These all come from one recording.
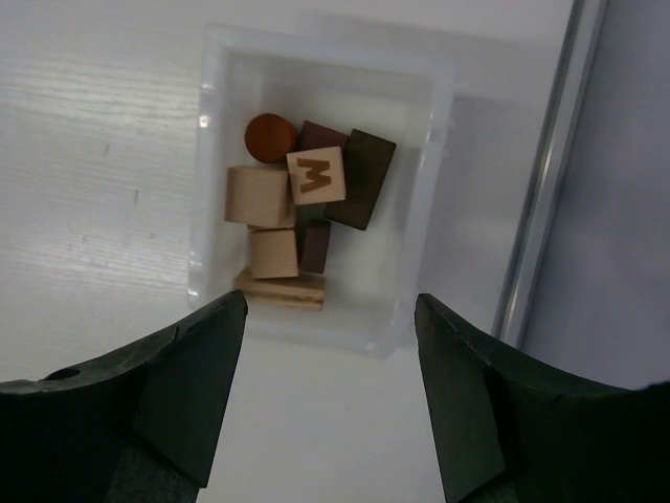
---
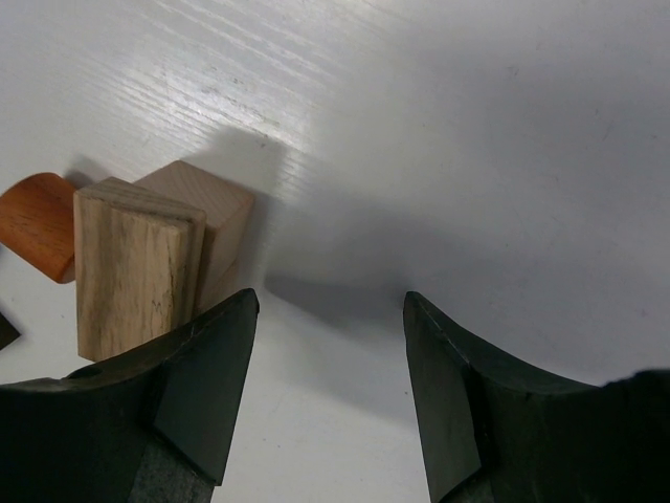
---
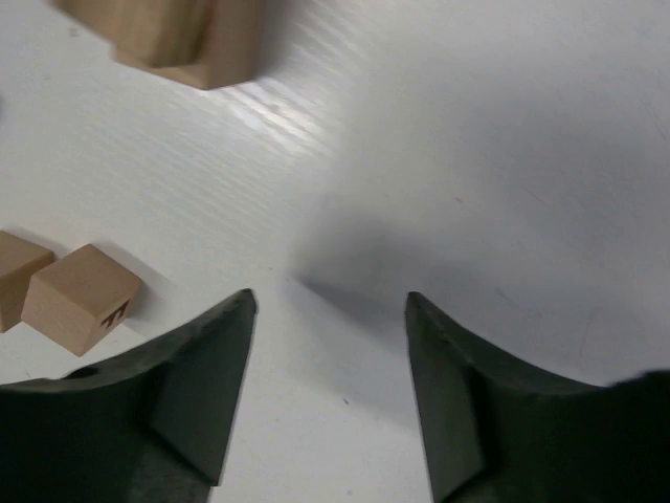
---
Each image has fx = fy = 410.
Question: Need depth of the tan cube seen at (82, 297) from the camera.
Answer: Roughly 166 millimeters

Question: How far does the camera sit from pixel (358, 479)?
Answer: Roughly 214 millimeters

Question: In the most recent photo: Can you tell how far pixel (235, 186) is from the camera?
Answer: Roughly 156 millimeters

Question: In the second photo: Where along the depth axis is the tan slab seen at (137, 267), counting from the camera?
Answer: Roughly 109 millimeters

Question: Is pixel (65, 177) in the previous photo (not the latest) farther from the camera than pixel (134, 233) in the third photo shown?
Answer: No

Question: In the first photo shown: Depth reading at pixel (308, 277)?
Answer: Roughly 282 millimeters

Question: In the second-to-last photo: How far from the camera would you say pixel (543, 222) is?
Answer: Roughly 127 millimeters

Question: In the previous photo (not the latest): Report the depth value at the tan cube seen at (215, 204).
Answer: Roughly 125 millimeters

